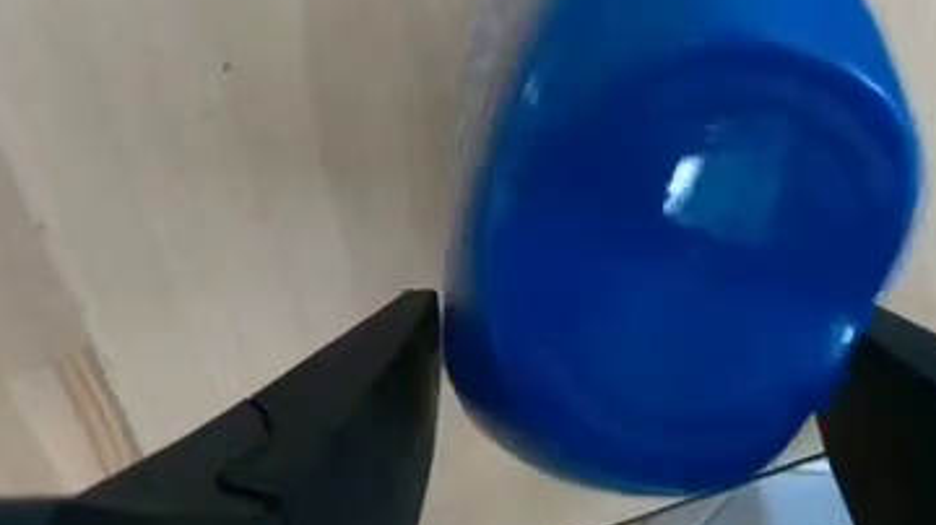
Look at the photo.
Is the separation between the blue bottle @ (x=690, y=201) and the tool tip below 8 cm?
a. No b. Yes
b.

